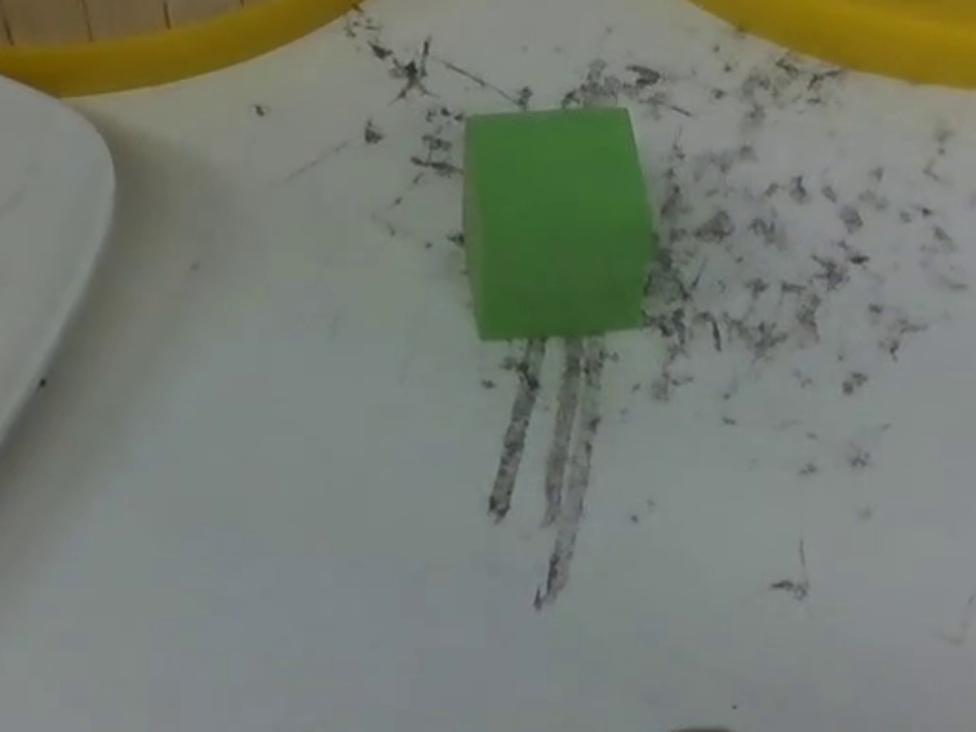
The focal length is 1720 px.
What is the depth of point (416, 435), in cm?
35.3
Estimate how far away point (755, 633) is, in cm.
32.6
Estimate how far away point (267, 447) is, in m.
0.35
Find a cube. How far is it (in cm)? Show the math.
Pixel: (559, 239)
Edge pixels: (550, 110), (565, 337)
Apparent size = √((565 - 550)² + (337 - 110)²) = 227 px
Real size ≈ 4.7 cm
Depth = focal length × real size / apparent size = 1720 × 4.7 / 227 = 35.6 cm
